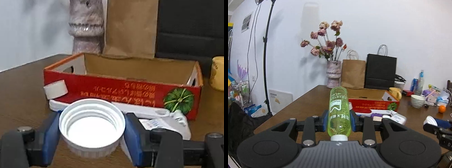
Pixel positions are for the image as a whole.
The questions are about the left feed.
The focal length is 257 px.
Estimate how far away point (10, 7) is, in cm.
123.4
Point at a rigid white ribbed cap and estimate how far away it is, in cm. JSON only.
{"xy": [91, 128], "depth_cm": 13.6}
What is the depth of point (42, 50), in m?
1.188
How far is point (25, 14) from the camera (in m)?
1.197
